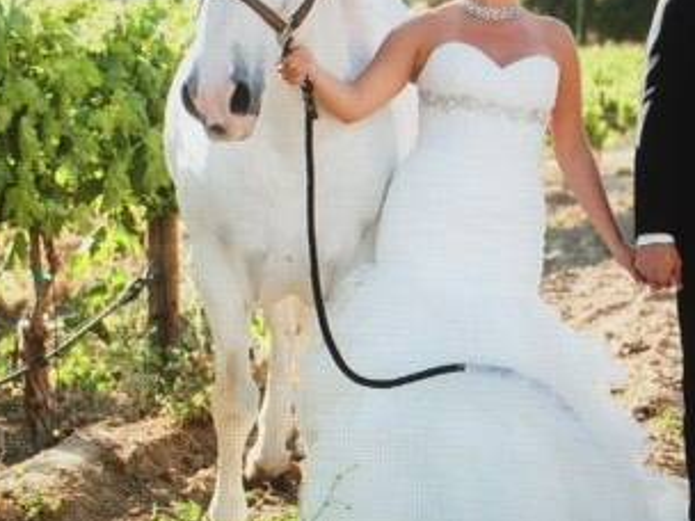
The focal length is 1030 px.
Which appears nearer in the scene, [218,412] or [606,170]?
[218,412]

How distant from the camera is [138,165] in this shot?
586 centimetres

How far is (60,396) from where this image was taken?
603 cm

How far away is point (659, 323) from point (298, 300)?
353cm

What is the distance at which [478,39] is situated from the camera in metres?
3.44

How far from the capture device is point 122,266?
28.8 feet

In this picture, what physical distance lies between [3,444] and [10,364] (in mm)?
969

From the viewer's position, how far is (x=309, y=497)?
326cm

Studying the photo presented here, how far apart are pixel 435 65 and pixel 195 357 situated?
10.7 feet

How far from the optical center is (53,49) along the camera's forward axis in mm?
5350

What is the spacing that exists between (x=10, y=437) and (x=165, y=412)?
0.81 metres

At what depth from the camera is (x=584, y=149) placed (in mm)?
3683

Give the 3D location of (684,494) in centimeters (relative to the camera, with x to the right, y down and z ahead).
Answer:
(118, 82, 357)

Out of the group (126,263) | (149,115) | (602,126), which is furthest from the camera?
(602,126)

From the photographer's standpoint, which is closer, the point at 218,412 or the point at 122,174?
the point at 218,412

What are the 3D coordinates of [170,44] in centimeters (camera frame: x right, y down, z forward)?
(-107, -131, 623)

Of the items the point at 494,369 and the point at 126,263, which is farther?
the point at 126,263

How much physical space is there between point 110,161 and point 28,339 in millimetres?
1063

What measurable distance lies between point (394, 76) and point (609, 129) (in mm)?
14079

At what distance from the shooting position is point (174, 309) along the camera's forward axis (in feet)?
21.3

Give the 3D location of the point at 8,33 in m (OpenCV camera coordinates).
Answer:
(-1.58, -1.06, 4.82)

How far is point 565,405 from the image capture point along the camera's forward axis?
10.9 ft

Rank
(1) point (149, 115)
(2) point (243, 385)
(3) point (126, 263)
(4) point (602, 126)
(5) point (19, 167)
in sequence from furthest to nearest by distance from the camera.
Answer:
(4) point (602, 126), (3) point (126, 263), (1) point (149, 115), (5) point (19, 167), (2) point (243, 385)
